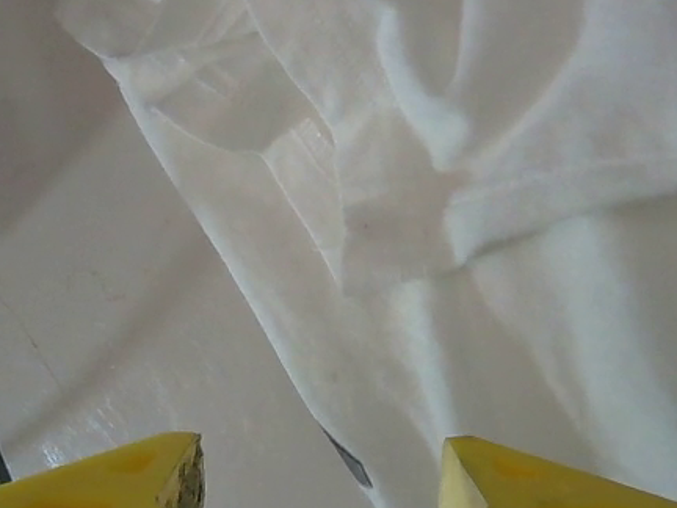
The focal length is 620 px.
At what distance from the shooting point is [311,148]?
175 millimetres

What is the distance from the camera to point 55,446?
24.2 centimetres

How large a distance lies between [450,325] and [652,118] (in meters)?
0.06

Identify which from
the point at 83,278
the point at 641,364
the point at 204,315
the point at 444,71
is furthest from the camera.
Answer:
the point at 83,278

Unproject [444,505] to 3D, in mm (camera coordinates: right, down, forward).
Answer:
(16, 38, 94)

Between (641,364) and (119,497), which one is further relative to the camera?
(641,364)

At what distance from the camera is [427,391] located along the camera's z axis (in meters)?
0.15

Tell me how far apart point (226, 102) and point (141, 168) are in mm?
45

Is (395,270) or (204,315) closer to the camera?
(395,270)

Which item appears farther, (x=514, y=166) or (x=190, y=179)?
(x=190, y=179)

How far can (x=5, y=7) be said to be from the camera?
0.883 ft

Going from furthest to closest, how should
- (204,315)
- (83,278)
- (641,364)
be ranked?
1. (83,278)
2. (204,315)
3. (641,364)

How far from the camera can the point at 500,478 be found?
7.7 cm

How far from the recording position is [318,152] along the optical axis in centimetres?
17.3

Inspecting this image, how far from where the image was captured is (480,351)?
0.482 feet

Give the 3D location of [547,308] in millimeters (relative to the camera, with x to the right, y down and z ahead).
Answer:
(46, 12, 139)

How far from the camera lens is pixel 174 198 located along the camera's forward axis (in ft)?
0.68

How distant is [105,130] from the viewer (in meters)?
0.23

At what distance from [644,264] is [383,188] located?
6.4 cm

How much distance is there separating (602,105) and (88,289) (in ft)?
0.61

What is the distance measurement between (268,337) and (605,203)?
9.9 cm

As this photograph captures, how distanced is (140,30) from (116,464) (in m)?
0.18

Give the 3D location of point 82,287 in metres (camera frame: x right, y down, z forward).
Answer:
(-0.099, 0.013, 0.234)
